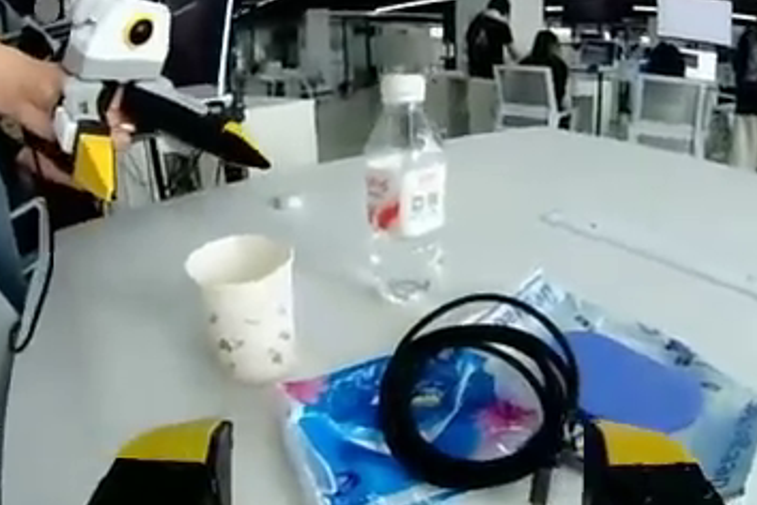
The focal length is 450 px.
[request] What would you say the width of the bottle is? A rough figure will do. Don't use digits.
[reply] Six centimetres.
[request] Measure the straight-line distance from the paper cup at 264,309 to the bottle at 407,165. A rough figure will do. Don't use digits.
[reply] Fourteen centimetres.
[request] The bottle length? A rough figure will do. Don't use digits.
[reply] Seventeen centimetres.
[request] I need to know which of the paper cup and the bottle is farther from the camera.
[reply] The bottle.
